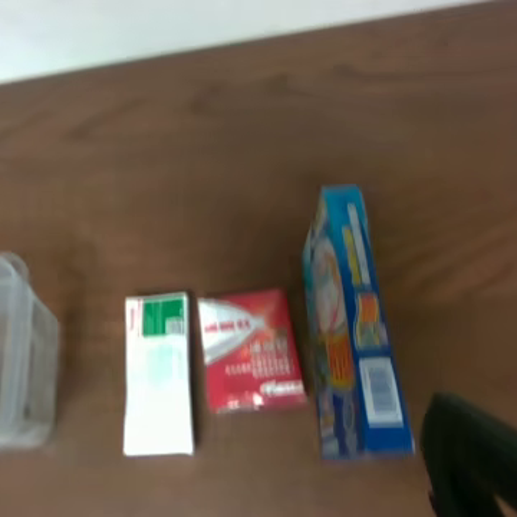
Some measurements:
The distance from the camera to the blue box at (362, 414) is 9.9 inches.
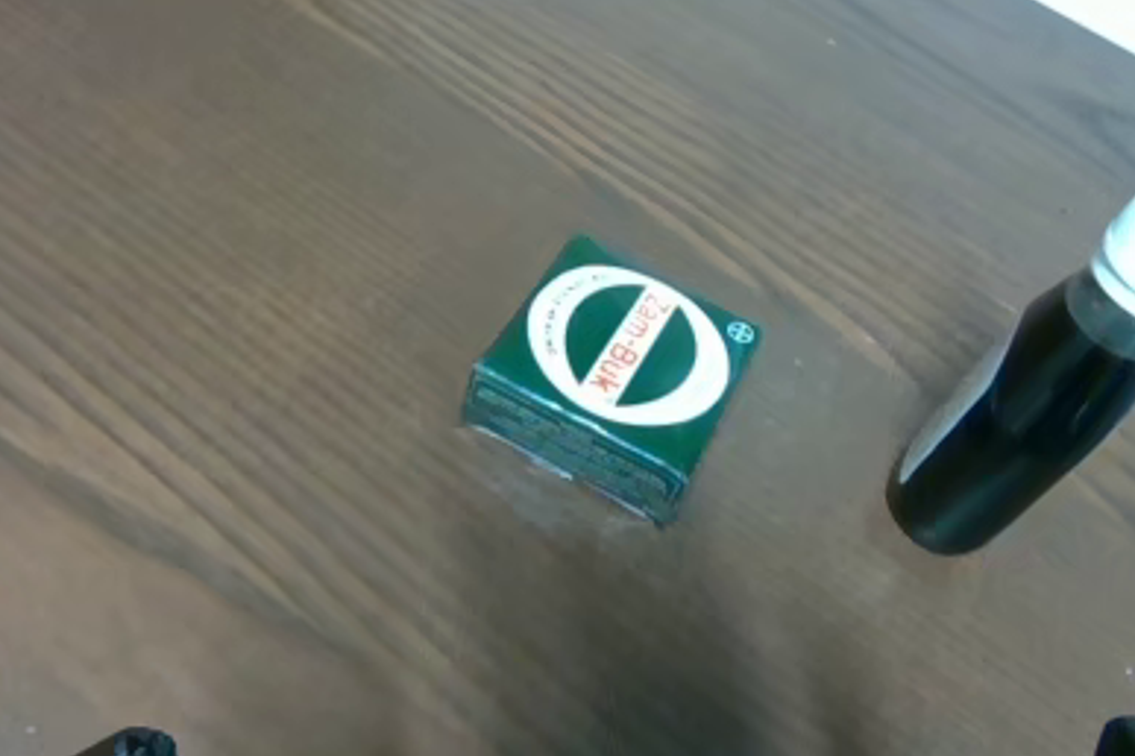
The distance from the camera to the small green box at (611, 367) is 9.9 inches.
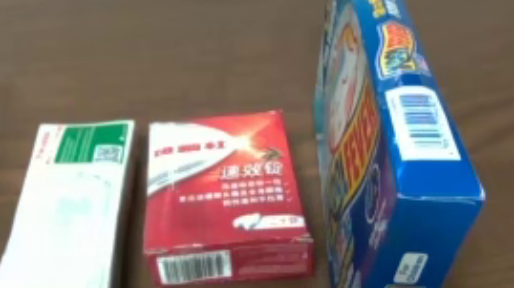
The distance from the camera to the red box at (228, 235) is 10.2 inches.
